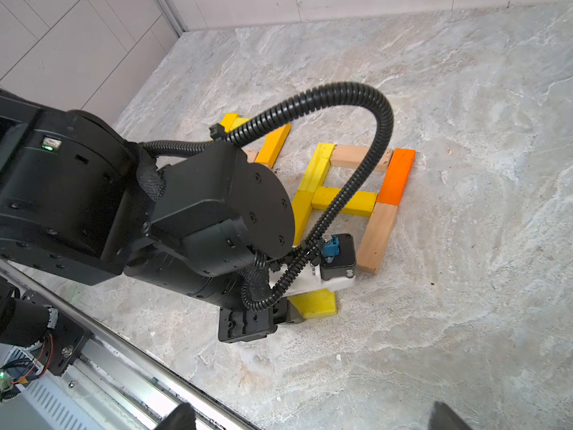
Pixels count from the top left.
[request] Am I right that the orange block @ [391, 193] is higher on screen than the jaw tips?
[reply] yes
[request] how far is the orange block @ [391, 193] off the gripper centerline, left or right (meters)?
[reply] 0.109 m right
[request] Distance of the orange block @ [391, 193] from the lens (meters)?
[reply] 0.378 m
